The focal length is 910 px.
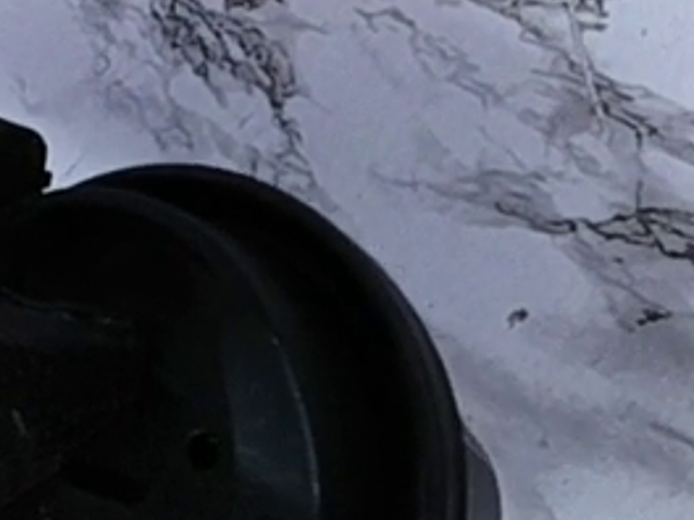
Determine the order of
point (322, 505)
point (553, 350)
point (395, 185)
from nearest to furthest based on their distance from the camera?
point (322, 505) → point (553, 350) → point (395, 185)

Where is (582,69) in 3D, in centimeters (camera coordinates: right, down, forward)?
(5.5, -4.4, 20.4)

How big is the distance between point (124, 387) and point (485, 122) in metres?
0.129

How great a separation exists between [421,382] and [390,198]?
0.111m

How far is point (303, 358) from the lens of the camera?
98 millimetres

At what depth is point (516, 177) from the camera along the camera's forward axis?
0.662ft

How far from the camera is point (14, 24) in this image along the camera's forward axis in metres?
0.268

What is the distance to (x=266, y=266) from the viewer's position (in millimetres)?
105

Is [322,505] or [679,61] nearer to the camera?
[322,505]

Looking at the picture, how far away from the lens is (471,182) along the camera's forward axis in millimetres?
205

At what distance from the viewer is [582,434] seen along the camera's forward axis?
182mm

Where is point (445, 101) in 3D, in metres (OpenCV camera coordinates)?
(0.023, -0.038, 0.213)

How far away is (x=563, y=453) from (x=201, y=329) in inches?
4.17

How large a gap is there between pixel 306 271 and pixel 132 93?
0.154m

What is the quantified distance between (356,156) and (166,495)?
13.0cm

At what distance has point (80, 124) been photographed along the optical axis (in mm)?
247

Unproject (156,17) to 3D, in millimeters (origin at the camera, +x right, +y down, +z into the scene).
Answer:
(-55, -69, 250)

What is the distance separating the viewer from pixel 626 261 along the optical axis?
0.189m

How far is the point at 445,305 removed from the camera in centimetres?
19.9

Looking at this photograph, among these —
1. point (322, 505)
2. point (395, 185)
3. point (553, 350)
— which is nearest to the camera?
point (322, 505)

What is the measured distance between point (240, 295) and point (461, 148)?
11.8 cm

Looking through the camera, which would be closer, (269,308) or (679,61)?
(269,308)
